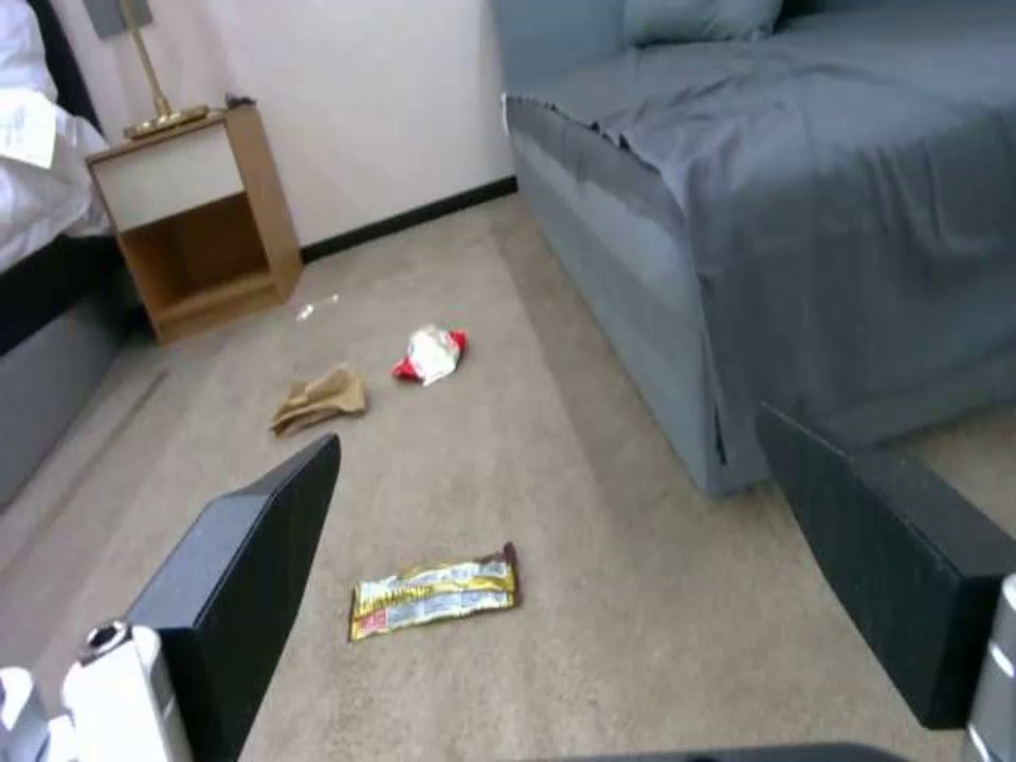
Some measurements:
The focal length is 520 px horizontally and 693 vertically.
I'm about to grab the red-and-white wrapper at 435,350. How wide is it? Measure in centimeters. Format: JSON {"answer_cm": 9.9}
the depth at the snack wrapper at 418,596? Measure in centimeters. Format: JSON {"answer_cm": 60.2}
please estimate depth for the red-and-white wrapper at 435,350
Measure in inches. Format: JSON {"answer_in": 40.6}
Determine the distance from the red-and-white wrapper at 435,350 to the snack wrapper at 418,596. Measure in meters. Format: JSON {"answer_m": 0.489}
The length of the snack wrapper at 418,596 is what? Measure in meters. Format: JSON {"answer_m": 0.198}
